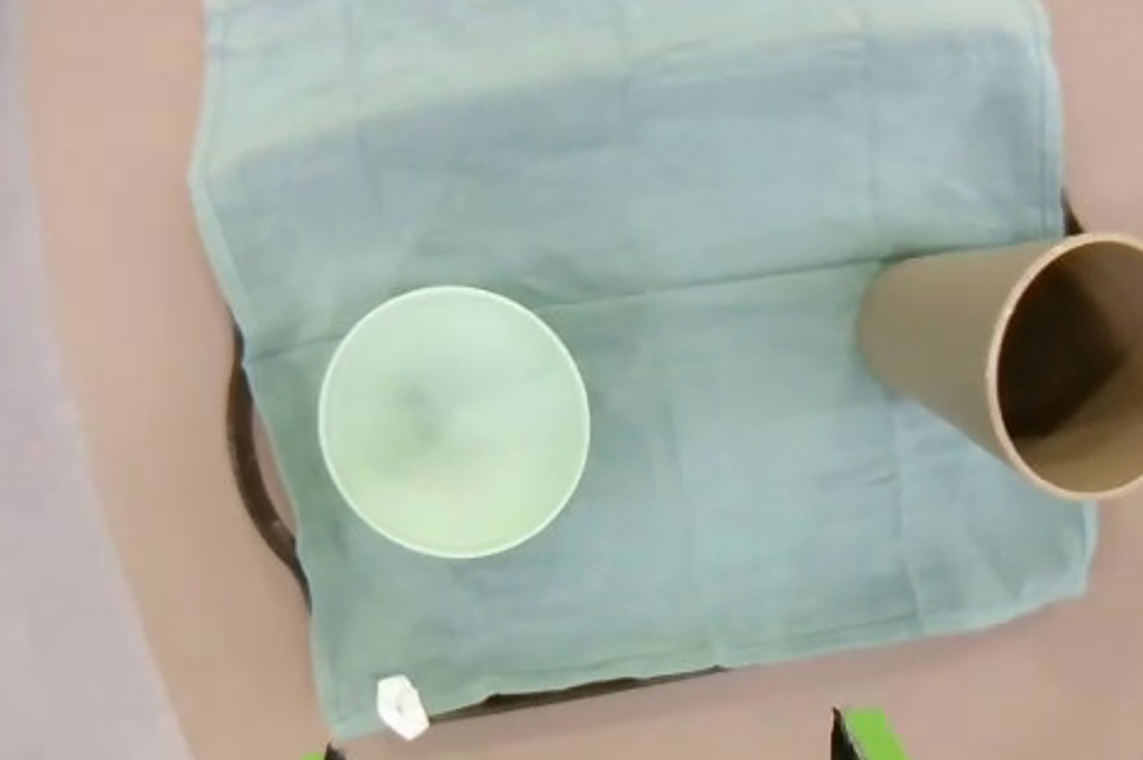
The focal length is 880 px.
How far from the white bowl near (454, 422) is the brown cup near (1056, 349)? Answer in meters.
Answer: About 0.273 meters.
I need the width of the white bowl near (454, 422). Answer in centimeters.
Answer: About 12.0 centimeters.
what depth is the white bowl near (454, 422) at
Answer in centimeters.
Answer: About 40.0 centimeters.
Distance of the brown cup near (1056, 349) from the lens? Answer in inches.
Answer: About 14.2 inches.
